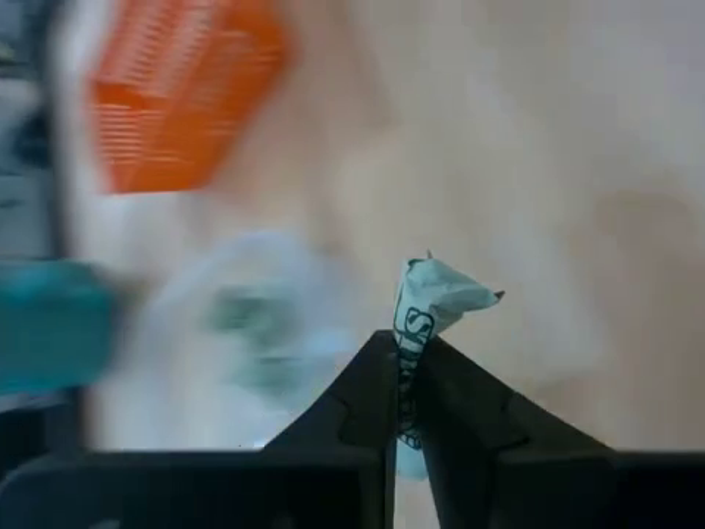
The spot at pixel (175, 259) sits 34.6cm from the camera.
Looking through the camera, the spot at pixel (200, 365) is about 31.3cm away.
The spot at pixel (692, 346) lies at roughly 13.6cm from the camera.
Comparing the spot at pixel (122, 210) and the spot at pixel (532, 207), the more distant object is the spot at pixel (122, 210).
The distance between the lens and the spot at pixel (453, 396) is 7.3cm.
